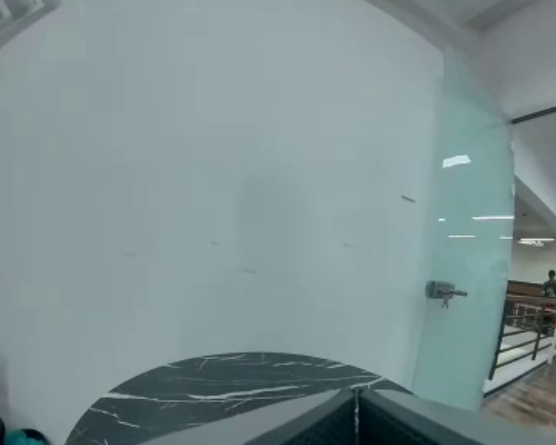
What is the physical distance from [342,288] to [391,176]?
1.786ft

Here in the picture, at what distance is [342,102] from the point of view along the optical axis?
0.959 meters

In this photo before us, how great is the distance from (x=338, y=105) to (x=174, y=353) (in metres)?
1.126

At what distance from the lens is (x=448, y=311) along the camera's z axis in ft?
2.942

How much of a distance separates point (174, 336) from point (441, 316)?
1.176 metres

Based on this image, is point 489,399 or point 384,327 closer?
point 384,327

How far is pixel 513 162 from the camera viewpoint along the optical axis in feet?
3.679

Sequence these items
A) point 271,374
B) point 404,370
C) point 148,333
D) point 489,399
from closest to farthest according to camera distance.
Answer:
point 271,374 < point 148,333 < point 404,370 < point 489,399

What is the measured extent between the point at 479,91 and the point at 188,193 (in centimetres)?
177.8

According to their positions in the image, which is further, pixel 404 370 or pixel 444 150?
pixel 444 150

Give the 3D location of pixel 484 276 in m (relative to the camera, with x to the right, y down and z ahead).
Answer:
(1.169, 0.261, 0.963)

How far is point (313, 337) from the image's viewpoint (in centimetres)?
81.3

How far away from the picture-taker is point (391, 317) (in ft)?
2.850

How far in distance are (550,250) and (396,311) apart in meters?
4.805

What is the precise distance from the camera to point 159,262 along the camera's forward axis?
781 millimetres

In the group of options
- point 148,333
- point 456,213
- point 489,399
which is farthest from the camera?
point 489,399

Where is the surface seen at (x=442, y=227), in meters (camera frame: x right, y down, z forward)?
(0.796, -0.012, 0.963)

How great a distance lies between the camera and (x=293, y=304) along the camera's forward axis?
0.823m

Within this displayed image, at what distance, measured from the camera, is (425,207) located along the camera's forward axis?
96.2 cm

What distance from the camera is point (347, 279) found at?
2.839ft

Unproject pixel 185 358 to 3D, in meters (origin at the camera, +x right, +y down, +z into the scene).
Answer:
(-0.348, 0.443, 0.740)

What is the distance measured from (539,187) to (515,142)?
43.42 inches
